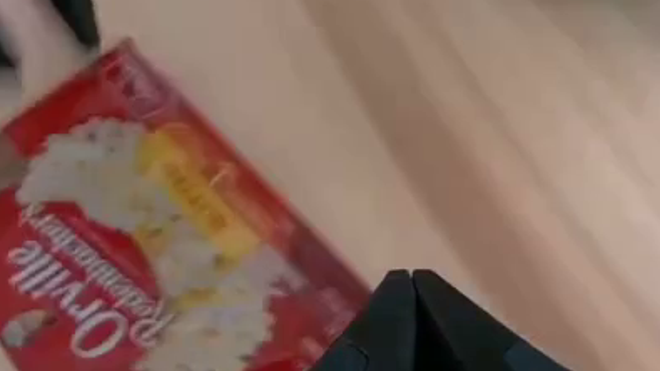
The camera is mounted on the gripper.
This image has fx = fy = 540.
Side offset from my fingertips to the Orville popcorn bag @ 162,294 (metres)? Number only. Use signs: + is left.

0.085

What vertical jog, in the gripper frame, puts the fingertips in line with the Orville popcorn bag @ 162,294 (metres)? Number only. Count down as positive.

0.048

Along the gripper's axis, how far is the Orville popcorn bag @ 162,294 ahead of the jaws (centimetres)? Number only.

7.7

